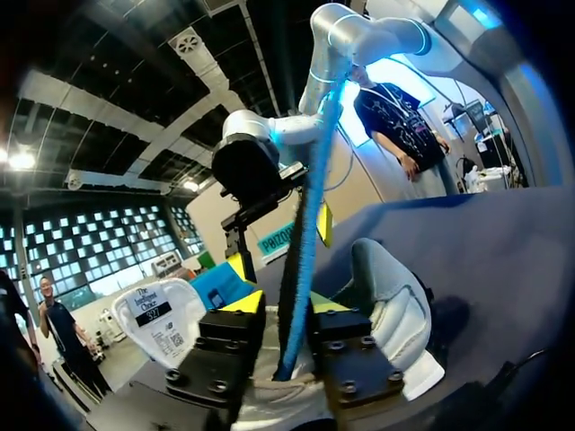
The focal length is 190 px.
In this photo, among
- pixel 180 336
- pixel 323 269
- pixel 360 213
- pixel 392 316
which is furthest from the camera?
pixel 360 213

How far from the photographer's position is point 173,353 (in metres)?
0.100

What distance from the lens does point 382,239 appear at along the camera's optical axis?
416 millimetres

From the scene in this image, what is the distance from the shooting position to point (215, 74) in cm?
402.6

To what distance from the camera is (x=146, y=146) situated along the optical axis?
4935 mm

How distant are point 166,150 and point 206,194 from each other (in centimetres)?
519.9

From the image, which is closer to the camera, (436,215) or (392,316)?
(392,316)

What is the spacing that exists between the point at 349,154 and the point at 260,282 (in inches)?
69.72

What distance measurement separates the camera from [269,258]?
5.688ft

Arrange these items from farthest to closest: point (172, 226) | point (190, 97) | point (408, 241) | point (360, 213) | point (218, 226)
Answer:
1. point (172, 226)
2. point (190, 97)
3. point (218, 226)
4. point (360, 213)
5. point (408, 241)

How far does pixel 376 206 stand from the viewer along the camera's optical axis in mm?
781

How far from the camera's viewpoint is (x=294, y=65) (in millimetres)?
4832

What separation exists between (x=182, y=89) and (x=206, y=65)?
0.985 meters

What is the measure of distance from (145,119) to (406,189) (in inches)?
261.74

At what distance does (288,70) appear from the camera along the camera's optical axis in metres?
4.993

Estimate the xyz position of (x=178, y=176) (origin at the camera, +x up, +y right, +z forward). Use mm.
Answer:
(1943, -4786, 7351)

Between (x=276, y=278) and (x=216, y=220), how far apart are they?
2059mm

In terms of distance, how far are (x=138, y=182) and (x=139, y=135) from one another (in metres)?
2.599

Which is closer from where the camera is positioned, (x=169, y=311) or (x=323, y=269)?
(x=169, y=311)

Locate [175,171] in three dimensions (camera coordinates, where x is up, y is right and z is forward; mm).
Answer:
(2148, -4827, 7140)

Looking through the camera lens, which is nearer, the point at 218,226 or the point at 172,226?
the point at 218,226

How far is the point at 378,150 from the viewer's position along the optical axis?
6.137 ft

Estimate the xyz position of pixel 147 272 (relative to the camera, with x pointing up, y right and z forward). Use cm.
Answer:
(-201.0, -528.1, 567.2)
